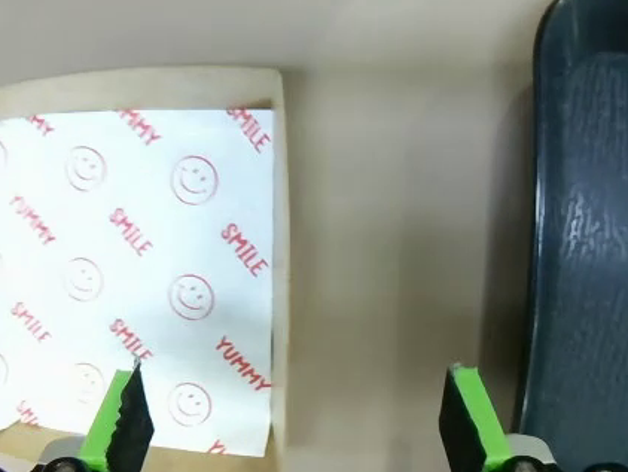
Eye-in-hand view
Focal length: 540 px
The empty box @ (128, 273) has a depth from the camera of 7.7 in.
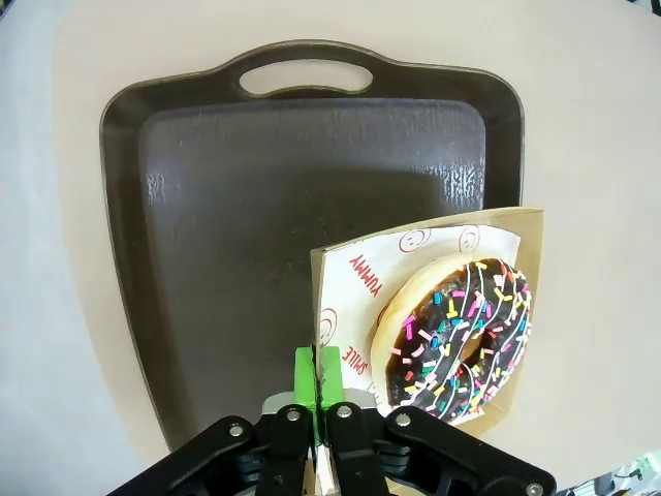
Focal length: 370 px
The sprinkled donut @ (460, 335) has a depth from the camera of 6.0 in.
